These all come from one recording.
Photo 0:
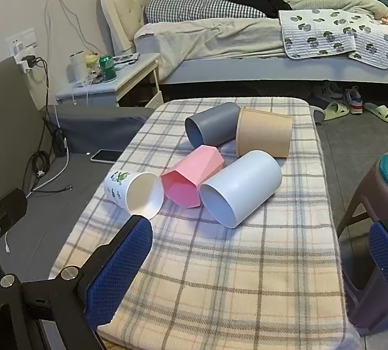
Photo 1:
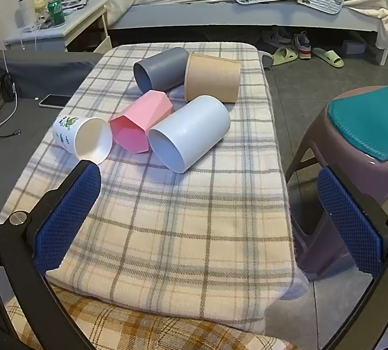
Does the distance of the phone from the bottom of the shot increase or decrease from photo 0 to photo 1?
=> Increase.
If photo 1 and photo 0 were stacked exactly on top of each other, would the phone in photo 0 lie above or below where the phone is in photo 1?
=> Below.
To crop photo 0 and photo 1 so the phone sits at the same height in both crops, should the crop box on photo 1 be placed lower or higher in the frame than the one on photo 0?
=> Higher.
